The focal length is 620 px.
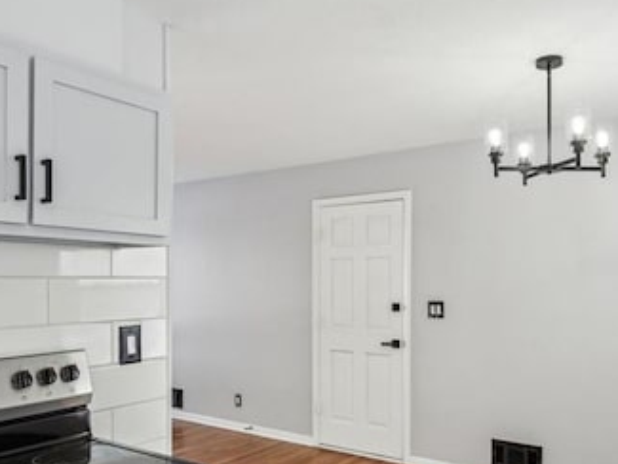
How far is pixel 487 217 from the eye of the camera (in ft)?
14.0

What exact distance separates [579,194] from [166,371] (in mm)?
2847

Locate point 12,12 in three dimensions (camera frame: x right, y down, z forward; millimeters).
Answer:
(-828, -610, 1862)

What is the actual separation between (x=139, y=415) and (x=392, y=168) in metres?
3.09

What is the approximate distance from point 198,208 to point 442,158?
2653mm

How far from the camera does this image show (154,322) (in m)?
2.31

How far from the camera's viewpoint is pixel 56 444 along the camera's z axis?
193 centimetres

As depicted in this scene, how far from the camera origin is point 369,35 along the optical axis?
2.64m

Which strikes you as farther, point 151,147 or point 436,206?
point 436,206

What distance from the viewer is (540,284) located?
3982 mm

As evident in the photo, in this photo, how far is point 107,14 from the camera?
211 cm

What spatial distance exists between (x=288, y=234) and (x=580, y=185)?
250cm

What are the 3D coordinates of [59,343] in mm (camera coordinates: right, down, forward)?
(-798, 364, 2025)

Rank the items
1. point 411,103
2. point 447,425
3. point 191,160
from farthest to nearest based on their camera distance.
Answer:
1. point 191,160
2. point 447,425
3. point 411,103

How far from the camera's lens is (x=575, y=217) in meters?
3.87

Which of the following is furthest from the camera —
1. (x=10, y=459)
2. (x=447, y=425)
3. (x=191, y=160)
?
(x=191, y=160)

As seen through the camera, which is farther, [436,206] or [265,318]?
[265,318]

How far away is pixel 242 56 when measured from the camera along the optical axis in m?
2.90

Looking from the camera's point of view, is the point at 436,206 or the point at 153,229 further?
the point at 436,206

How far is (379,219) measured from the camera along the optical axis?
15.8ft

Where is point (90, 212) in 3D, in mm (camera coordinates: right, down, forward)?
(-626, -52, 1842)

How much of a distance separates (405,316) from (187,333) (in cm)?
252

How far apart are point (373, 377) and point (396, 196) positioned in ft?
4.70
